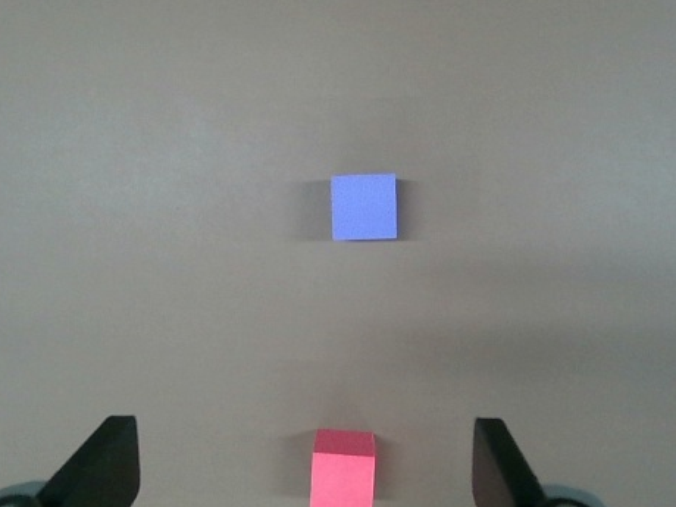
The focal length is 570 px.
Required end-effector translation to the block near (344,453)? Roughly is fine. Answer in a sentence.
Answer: The end effector reaches the block near (344,453) with its fingertips after moving 1 cm right, 18 cm down and 37 cm forward.
